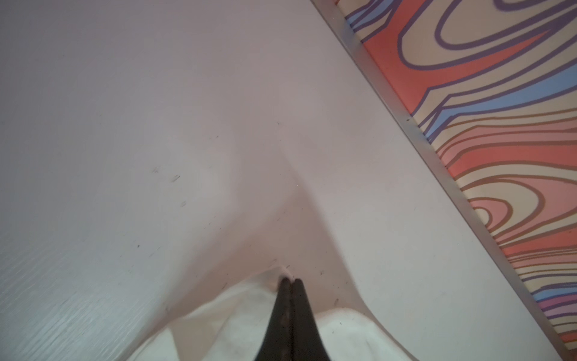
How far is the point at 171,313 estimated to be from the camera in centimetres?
14.0

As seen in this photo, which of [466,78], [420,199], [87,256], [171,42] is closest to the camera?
[87,256]

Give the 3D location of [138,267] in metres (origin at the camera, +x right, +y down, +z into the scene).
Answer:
(-0.102, 0.057, 0.135)

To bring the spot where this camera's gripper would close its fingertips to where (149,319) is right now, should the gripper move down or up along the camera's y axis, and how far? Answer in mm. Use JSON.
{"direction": "down", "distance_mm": 39}

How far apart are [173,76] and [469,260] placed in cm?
34.6

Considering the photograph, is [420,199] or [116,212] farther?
[420,199]

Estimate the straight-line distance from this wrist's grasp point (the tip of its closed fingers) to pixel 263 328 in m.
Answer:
0.089

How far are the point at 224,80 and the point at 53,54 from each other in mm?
103

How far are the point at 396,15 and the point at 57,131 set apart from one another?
27.1 cm

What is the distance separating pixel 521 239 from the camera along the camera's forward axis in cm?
25.0

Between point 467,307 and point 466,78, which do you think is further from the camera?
point 467,307

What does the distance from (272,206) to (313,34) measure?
0.150m

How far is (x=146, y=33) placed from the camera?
0.143 metres

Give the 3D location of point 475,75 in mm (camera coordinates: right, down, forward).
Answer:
(159, -82, 174)

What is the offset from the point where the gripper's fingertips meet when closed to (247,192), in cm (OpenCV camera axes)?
(-3.3, -4.0, 6.6)

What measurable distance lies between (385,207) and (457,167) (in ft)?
0.395

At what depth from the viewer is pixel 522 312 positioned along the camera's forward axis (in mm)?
261

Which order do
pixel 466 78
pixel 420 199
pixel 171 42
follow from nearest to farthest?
pixel 171 42 → pixel 466 78 → pixel 420 199

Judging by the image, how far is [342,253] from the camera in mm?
183

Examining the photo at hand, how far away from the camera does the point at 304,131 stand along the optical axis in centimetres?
17.7

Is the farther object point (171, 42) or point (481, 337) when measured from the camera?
point (481, 337)

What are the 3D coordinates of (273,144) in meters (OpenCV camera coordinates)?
(-0.014, -0.025, 0.168)

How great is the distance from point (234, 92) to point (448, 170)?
265mm

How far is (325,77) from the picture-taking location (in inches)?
7.34

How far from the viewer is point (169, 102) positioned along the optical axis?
14.6cm

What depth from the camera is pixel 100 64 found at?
0.439 ft

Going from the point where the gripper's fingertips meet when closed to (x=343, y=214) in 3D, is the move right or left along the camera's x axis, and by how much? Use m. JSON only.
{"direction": "right", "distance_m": 0.050}
